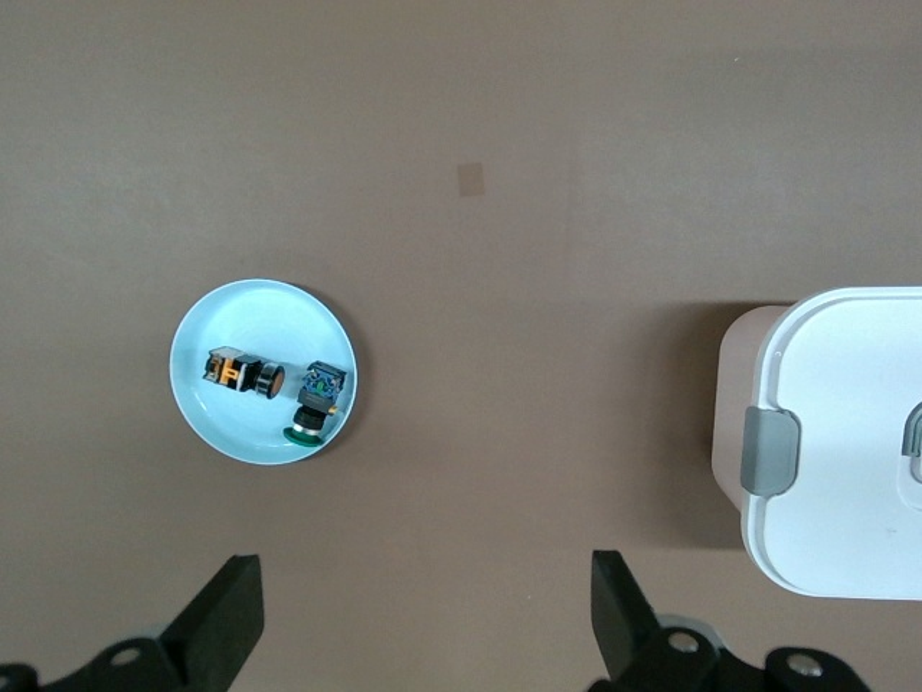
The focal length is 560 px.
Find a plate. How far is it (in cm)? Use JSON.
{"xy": [248, 322], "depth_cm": 55.3}
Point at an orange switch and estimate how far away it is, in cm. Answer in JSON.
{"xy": [235, 374], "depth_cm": 52.5}
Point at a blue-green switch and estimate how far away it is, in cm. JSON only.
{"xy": [317, 397], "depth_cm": 53.4}
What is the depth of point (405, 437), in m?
0.571
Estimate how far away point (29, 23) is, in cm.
52.0
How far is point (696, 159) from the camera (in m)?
0.522
